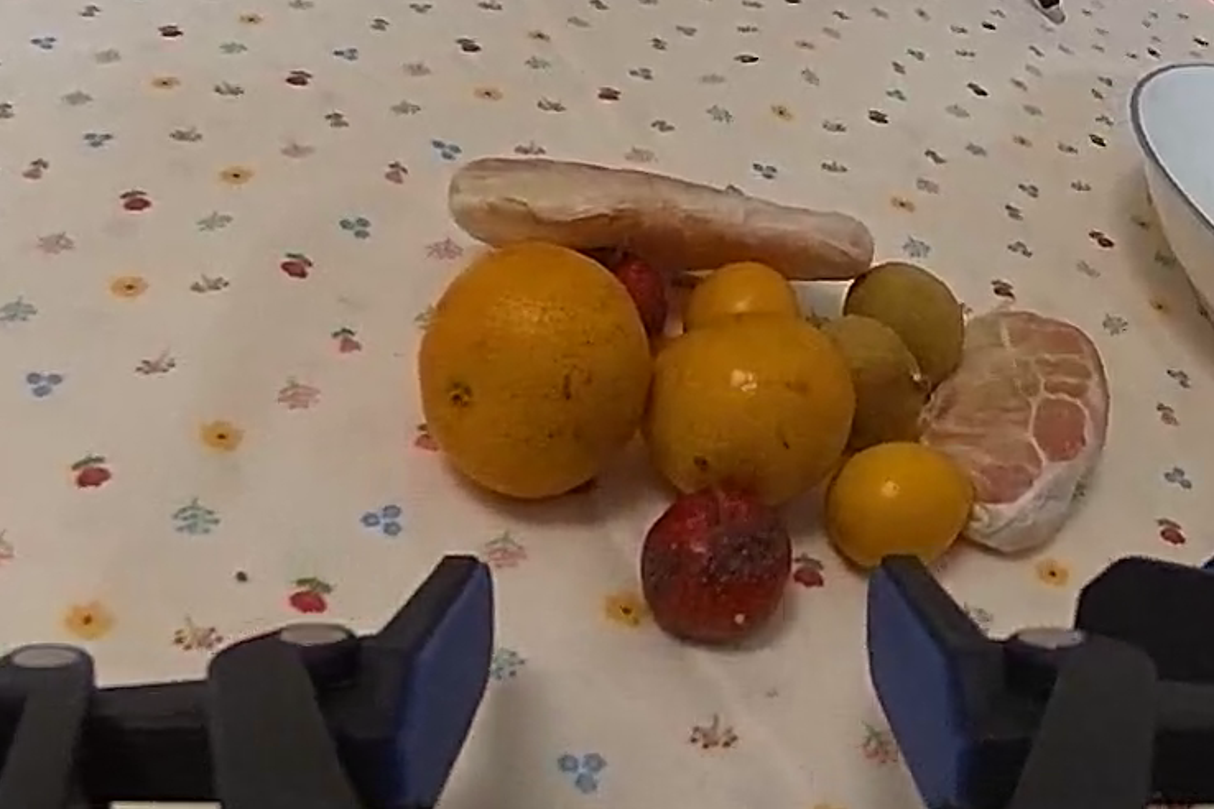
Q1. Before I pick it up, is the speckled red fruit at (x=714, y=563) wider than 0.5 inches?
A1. yes

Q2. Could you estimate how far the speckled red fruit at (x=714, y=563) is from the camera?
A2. 7.7 inches

